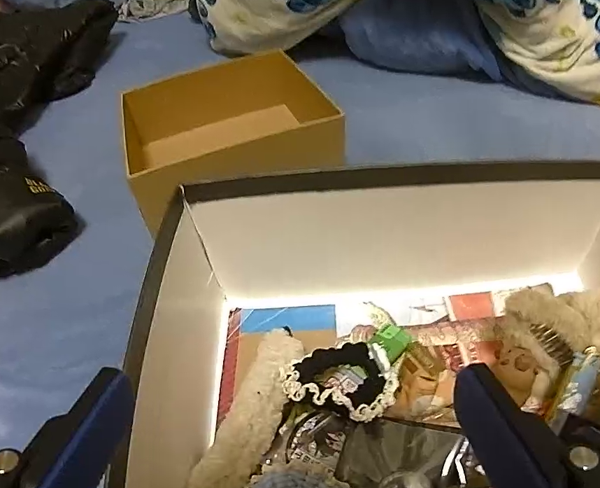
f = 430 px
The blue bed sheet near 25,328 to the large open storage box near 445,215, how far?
~35.4 centimeters.
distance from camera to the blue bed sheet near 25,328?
~32.2 centimeters.
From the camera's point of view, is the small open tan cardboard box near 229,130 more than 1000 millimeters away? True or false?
False.
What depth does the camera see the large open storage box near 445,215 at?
~26.4 centimeters.
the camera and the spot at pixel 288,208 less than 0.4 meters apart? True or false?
True.
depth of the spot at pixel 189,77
~45.4 centimeters.
